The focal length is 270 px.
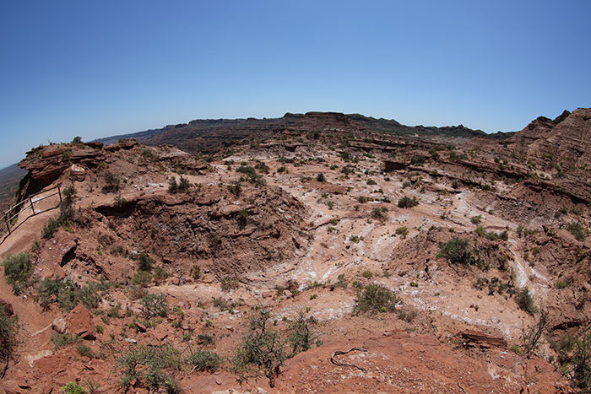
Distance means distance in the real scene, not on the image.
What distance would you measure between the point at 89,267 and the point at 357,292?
9.76 m

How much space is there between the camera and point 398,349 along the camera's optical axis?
20.8 ft

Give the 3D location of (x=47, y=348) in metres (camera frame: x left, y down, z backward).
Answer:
(4.91, 3.01, -5.42)

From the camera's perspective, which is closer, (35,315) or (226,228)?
(35,315)

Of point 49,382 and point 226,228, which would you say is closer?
point 49,382

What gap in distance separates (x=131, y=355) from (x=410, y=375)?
5602mm

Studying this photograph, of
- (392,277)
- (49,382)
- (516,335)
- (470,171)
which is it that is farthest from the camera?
(470,171)

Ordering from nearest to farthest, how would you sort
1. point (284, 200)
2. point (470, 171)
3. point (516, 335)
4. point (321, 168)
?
point (516, 335), point (284, 200), point (470, 171), point (321, 168)

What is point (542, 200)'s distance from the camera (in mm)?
21781

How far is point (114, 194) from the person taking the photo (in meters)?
13.6

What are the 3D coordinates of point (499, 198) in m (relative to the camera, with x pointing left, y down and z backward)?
(-17.01, 0.14, -22.83)

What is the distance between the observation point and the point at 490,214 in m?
21.5

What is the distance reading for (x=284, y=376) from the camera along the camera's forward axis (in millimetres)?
5504

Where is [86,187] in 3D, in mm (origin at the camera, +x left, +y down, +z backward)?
(10279, -457, -13461)

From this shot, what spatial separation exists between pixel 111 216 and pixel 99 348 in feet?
26.8

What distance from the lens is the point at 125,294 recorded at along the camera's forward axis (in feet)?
29.5

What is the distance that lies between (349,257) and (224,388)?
10017 mm

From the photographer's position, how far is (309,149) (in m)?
45.5

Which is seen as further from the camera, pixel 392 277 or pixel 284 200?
pixel 284 200

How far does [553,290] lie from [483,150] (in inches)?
1162

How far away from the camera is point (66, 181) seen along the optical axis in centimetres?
1322

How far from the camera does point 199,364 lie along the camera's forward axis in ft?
18.9

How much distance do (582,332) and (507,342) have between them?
7.92 feet
